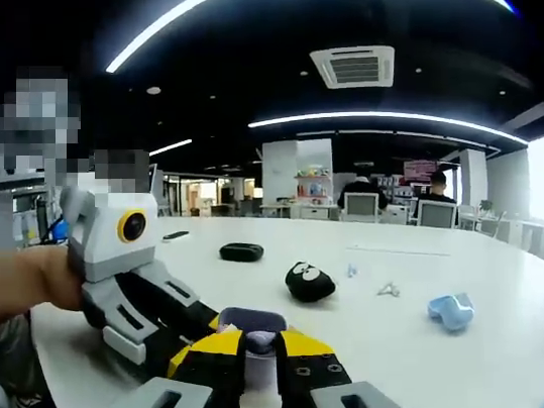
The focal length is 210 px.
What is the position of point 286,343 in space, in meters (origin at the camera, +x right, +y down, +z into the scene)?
(0.007, 0.067, 0.086)

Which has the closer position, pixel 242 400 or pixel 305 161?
pixel 242 400

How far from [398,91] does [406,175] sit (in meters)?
1.327

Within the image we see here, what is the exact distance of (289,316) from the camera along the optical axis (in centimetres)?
20.2

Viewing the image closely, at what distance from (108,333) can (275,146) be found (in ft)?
18.225

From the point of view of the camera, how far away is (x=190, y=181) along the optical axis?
537.8 centimetres

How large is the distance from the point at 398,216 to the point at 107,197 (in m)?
3.168

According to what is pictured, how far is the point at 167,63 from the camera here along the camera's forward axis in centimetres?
200.7

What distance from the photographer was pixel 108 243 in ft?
0.377

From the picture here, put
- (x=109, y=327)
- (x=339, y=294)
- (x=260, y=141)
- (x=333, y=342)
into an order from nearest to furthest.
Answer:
(x=109, y=327), (x=333, y=342), (x=339, y=294), (x=260, y=141)

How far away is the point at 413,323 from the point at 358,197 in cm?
254.7

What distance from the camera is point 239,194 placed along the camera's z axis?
5488mm

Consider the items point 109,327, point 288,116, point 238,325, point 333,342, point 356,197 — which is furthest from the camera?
point 288,116

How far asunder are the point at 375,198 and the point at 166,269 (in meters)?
2.640

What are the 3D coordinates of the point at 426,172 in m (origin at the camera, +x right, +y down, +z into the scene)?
(2.271, -0.550, 2.529)

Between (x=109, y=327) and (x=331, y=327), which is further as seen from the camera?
(x=331, y=327)

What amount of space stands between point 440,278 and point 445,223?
2017mm

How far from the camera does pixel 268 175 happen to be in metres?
5.434

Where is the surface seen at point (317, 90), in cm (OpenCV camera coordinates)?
(70.1, -177.3, 291.3)

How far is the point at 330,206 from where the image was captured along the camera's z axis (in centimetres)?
304.0

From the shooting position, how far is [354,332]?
0.535ft

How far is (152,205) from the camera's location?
153 millimetres

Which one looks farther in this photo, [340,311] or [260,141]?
[260,141]
